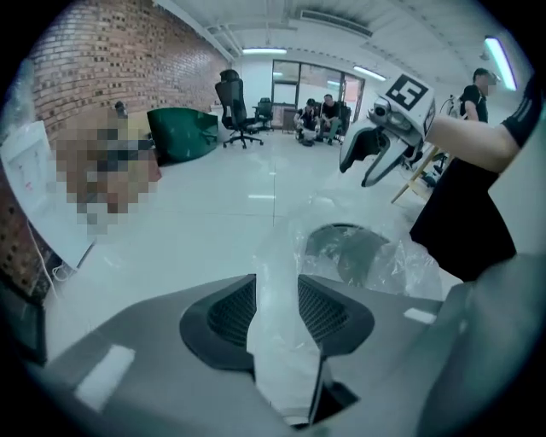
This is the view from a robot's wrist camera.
What's the camera depth reading for pixel [311, 322]? Answer: 8.8 cm
Is pixel [212, 115] at a shallower depth than pixel [304, 212]? Answer: no
Distance from pixel [212, 115] to pixel [311, 322]? Answer: 227.3 cm
the depth at pixel [322, 241]? Answer: 24.0 cm
how far pixel [322, 241] from pixel [202, 160] Answer: 172.7 cm
Check whether the distance from the camera to pixel [345, 206] is below 100 cm. Answer: yes
How far into the scene is pixel [194, 137], counting from the camera? Answer: 130.1 cm
